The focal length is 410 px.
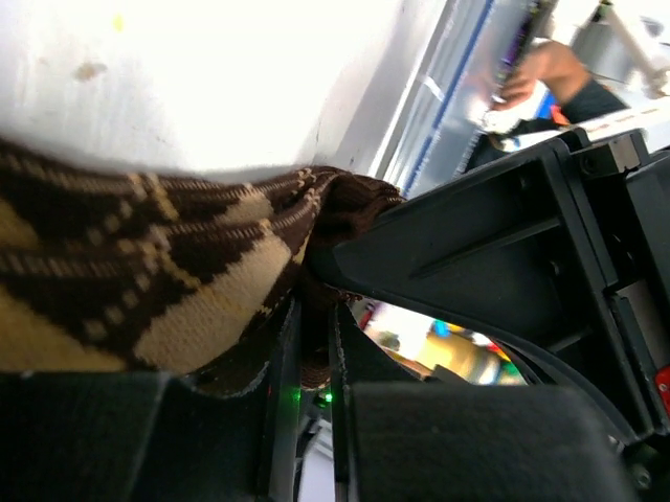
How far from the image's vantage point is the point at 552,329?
5.51 inches

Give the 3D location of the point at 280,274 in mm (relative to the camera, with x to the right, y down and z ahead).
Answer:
(-14, 5, 107)

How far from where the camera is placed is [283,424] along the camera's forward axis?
0.305 feet

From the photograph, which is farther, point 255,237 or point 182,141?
point 255,237

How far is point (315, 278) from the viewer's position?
0.136 meters

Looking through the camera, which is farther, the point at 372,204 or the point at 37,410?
the point at 372,204

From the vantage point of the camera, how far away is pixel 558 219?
0.412 ft

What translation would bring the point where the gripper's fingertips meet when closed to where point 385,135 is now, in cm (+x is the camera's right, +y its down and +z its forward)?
(3.0, -7.2, 4.0)

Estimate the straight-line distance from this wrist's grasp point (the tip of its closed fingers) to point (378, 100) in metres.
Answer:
0.080

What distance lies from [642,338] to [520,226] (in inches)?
1.99

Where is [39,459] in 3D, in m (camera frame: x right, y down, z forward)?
(-0.022, 0.015, 0.030)

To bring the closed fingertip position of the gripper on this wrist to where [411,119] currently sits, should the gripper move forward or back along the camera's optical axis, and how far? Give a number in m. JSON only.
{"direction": "forward", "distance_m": 0.067}

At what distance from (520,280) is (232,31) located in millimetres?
117

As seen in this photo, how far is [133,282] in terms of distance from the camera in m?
0.067

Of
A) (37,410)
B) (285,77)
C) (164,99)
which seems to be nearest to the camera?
(37,410)

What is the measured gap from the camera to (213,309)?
87 millimetres

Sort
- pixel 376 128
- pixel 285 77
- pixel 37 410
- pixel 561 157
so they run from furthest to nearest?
1. pixel 376 128
2. pixel 561 157
3. pixel 285 77
4. pixel 37 410

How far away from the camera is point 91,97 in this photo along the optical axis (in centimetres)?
5.2

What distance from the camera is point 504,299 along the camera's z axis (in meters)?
0.138

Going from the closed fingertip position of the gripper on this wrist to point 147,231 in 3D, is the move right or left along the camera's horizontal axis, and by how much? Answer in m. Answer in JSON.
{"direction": "left", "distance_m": 0.025}

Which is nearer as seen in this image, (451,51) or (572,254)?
(572,254)

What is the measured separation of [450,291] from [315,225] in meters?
0.050

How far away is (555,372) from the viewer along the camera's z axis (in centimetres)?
13.4

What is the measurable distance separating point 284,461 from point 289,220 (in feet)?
0.190

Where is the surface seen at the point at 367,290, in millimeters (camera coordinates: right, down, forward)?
(11, 12, 134)

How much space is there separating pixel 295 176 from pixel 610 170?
89mm
